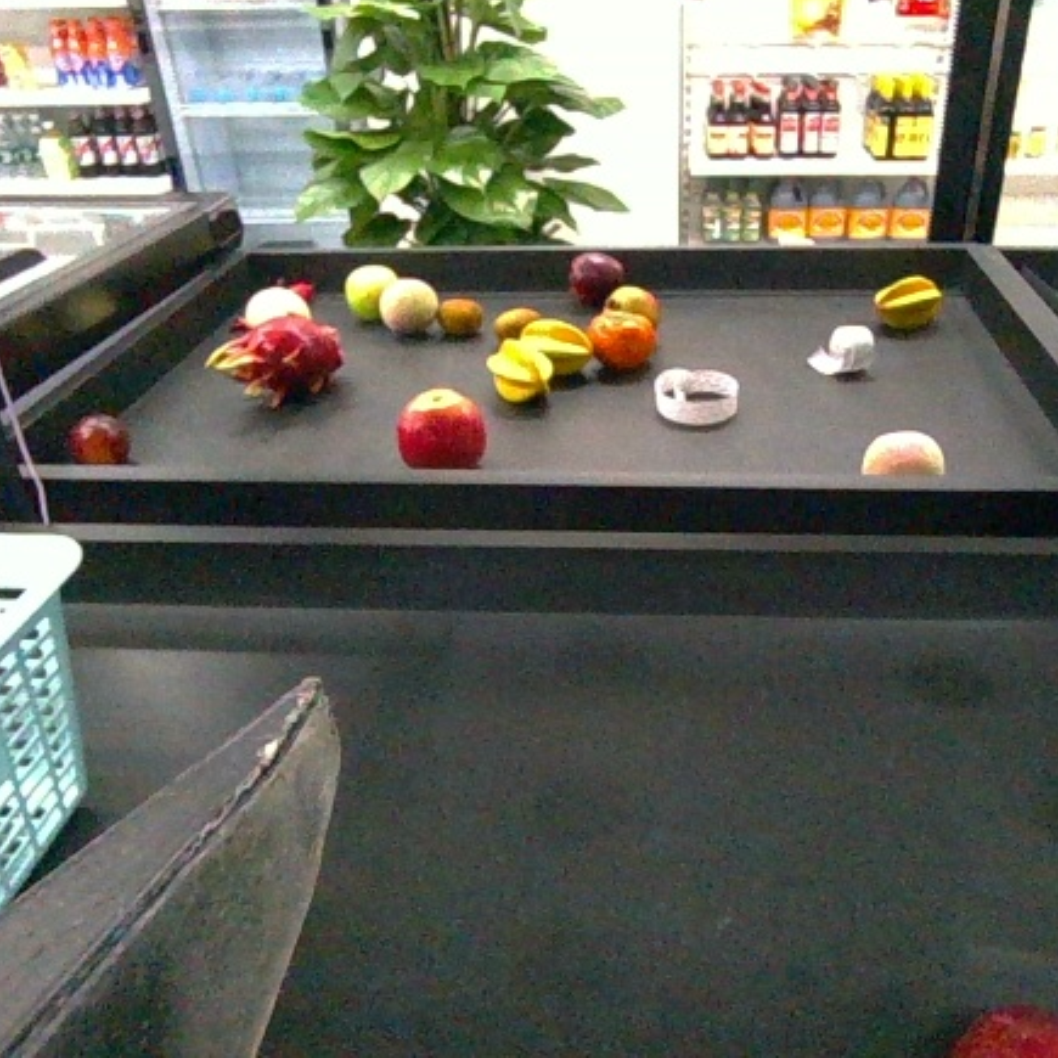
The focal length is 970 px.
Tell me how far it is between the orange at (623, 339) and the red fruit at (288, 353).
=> Roughly 16.1 inches.
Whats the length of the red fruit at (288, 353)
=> It comes to about 5.1 inches.
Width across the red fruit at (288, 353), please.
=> The red fruit at (288, 353): about 3.6 inches.
